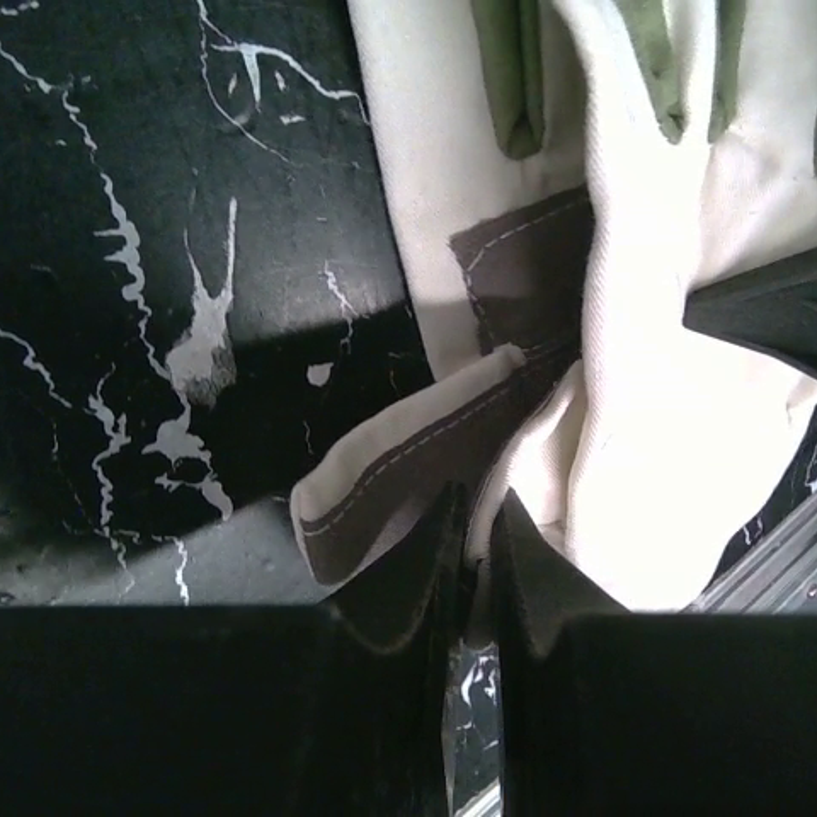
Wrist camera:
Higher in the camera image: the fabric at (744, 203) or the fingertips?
the fabric at (744, 203)
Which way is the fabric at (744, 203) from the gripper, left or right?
right
